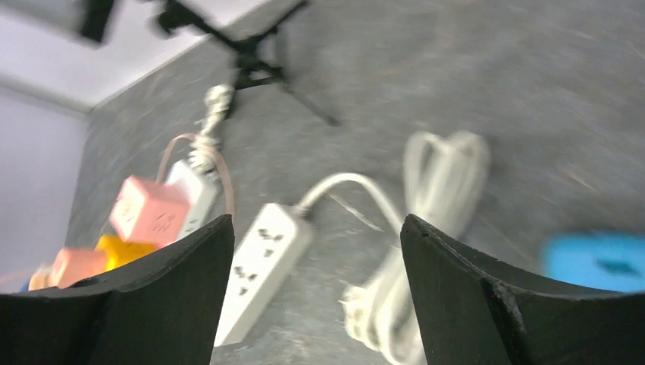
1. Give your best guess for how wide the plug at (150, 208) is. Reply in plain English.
In reality, the plug at (150, 208) is 8.2 cm wide.
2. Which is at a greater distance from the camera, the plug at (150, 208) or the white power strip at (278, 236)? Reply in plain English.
Of the plug at (150, 208) and the white power strip at (278, 236), the one farther from the camera is the plug.
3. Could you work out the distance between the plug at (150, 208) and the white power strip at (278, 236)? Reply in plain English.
The actual distance between the plug at (150, 208) and the white power strip at (278, 236) is close to 16.4 cm.
